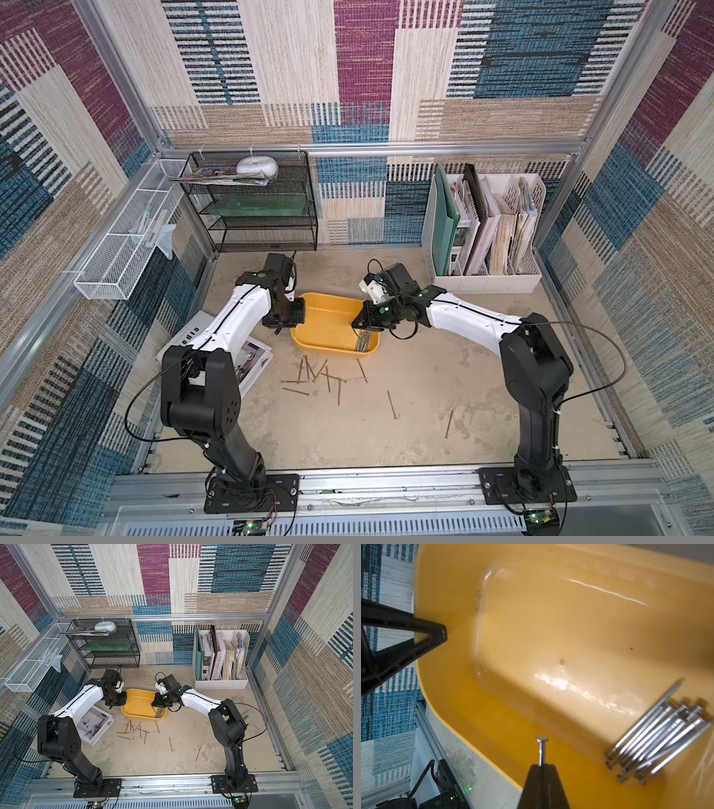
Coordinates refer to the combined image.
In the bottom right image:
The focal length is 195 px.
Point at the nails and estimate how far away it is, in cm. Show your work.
Pixel: (658, 735)
Edge pixels: (617, 779), (698, 698)
Size in the image = √((698 − 617)² + (779 − 698)²) = 115 px
Physical size ≈ 9.2 cm
Distance from the camera = focal length × physical size / size in the image = 195 × 9.2 / 115 = 15.6 cm
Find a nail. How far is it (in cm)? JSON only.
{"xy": [541, 748], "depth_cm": 9.4}
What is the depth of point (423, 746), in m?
0.563
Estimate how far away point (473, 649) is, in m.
0.227
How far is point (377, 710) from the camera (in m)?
0.532
